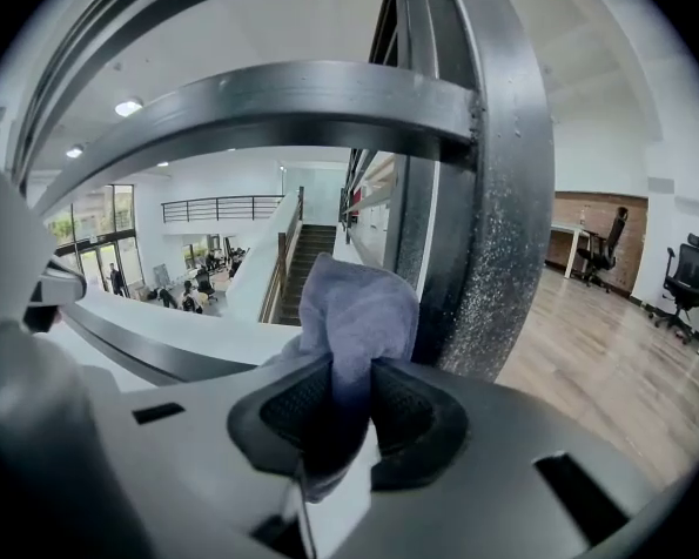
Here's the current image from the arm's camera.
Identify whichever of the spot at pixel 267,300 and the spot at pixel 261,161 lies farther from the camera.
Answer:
The spot at pixel 261,161
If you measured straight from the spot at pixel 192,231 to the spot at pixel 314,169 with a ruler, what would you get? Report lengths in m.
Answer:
Approximately 5.91 m
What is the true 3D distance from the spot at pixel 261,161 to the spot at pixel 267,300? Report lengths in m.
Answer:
Approximately 5.22 m
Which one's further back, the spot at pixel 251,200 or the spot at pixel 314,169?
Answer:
The spot at pixel 314,169
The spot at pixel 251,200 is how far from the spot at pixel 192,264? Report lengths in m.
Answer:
Approximately 6.52 m
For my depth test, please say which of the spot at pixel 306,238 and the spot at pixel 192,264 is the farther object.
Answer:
The spot at pixel 192,264
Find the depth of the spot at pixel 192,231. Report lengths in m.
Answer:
Approximately 5.83 m
